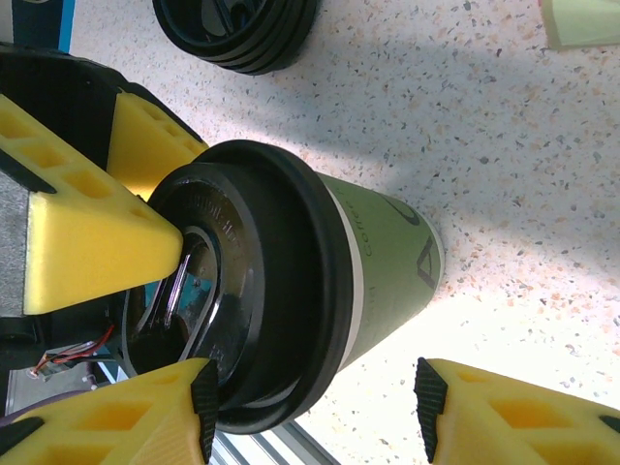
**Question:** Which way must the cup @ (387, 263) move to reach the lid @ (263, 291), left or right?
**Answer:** left

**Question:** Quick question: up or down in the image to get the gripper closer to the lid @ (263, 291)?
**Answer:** up

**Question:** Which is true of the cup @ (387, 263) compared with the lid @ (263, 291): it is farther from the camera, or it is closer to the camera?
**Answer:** farther

